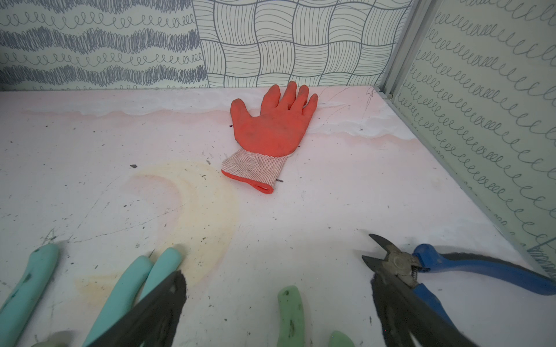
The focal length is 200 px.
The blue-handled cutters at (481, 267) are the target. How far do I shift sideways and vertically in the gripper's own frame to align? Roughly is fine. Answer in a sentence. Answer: It's 17 centimetres to the right and 5 centimetres down in the gripper's frame.
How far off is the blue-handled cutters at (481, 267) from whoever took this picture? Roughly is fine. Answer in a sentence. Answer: The depth is 16 centimetres.
